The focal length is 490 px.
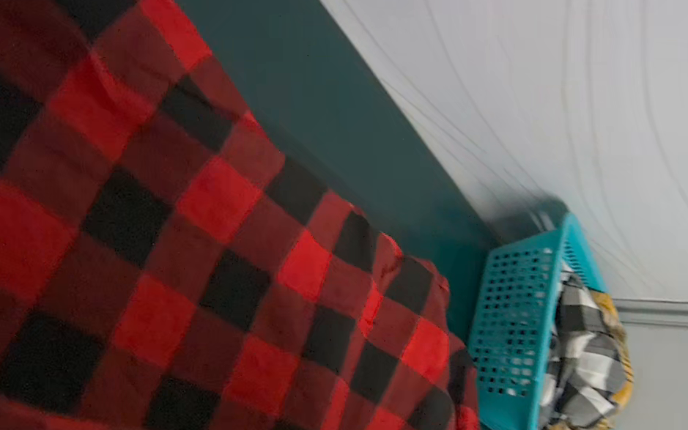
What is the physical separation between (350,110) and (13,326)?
290 mm

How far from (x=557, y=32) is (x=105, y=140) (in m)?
0.323

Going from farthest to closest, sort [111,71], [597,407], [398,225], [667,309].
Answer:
[667,309] → [597,407] → [398,225] → [111,71]

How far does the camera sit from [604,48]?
1.265ft

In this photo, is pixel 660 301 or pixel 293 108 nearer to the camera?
pixel 293 108

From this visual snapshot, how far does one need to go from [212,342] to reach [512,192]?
407 mm

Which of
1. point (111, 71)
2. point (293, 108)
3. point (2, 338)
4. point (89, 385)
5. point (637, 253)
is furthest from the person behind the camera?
point (637, 253)

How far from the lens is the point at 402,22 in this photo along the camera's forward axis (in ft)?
1.363

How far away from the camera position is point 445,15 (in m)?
0.400

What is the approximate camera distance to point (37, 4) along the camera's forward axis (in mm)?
241

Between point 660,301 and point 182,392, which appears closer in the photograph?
point 182,392

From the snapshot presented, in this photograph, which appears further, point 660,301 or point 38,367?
point 660,301

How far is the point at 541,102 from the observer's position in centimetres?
44.8

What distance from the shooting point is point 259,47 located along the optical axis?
0.355 m

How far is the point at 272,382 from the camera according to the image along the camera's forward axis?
0.312 metres

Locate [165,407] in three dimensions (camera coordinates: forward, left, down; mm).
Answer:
(259, 98, 99)

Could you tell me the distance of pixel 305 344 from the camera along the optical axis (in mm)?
335

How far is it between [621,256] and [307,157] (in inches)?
18.27

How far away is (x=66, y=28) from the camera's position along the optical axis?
247 mm

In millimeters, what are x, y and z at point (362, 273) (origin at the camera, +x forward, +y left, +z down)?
(390, -15, 45)

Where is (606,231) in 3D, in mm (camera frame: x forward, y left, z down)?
(590, -313, 21)

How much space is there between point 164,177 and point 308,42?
17.1 centimetres

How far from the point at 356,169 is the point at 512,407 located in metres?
0.285
